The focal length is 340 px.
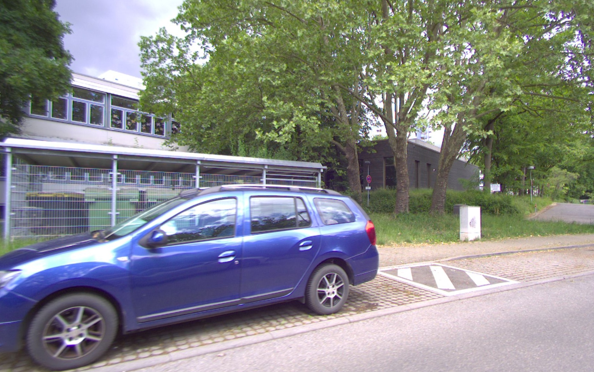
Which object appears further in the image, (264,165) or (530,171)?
(530,171)

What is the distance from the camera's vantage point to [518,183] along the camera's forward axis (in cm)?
3531

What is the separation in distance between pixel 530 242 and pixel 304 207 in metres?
9.06

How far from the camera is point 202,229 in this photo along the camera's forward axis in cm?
464

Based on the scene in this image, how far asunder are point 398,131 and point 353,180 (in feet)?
16.9

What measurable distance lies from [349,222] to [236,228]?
1.55m

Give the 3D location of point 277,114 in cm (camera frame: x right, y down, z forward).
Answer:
(-64, -233, 1163)

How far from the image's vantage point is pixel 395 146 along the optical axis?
1643cm

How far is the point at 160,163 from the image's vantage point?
1172 centimetres

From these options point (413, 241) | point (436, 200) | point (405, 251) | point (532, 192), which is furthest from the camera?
point (532, 192)

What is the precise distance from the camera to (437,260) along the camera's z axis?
24.6 feet

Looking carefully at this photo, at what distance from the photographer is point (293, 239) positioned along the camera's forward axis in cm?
392

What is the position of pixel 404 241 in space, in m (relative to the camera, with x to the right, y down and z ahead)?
(3.14, 1.56, 9.82)

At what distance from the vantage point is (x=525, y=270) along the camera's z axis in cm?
645

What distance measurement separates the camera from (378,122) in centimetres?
3045

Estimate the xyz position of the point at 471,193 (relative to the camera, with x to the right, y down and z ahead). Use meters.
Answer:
(12.94, 0.58, 24.76)

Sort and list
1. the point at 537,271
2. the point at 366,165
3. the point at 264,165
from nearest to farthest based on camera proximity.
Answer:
the point at 537,271 < the point at 264,165 < the point at 366,165

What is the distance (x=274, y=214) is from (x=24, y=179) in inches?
348

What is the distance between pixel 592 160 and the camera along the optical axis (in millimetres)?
52785

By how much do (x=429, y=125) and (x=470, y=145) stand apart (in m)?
28.1

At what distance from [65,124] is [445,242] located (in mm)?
24599

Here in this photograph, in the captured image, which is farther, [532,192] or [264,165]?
[532,192]

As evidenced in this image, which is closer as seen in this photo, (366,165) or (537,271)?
(537,271)
